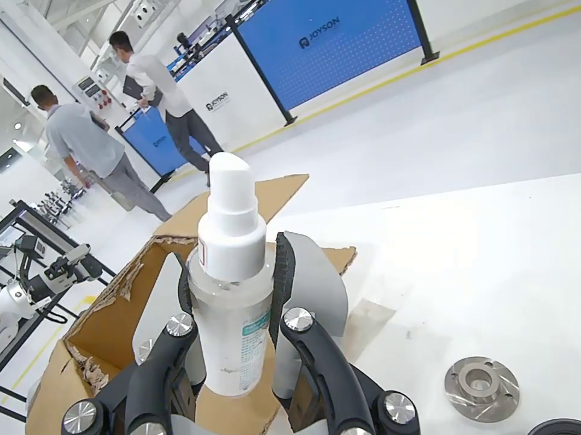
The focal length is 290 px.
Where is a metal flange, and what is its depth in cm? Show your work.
Pixel: (481, 388)
Edges: (444, 389), (519, 389)
Apparent span = 519 - 444 = 75 px
Physical span: about 5.9 cm
Distance from the camera = focal length * physical span / apparent span = 290 * 5.9 / 75 = 22.8 cm
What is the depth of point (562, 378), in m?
0.217
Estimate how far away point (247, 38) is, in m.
2.808
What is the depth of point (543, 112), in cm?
120.6
